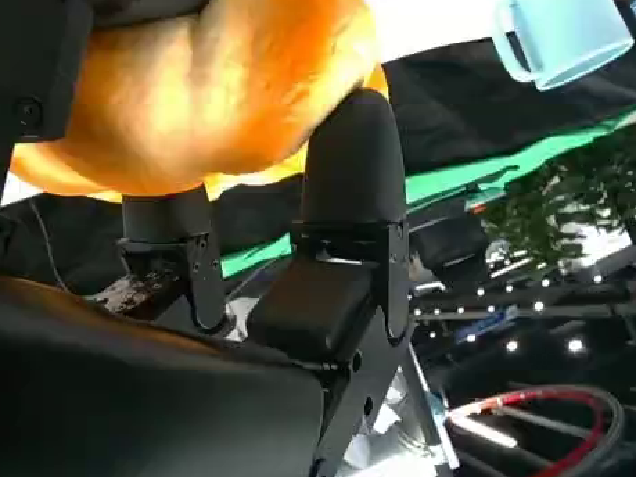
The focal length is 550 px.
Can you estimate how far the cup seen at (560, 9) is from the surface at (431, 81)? ~1.7ft
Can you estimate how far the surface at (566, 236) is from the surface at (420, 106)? ~11.9ft
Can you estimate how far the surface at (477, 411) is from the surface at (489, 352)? ~2.0ft
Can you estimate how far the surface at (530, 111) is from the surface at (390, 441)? ~3.5ft
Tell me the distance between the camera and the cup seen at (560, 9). ~1.4ft
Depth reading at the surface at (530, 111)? ~3.1ft
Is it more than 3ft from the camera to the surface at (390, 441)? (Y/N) Y
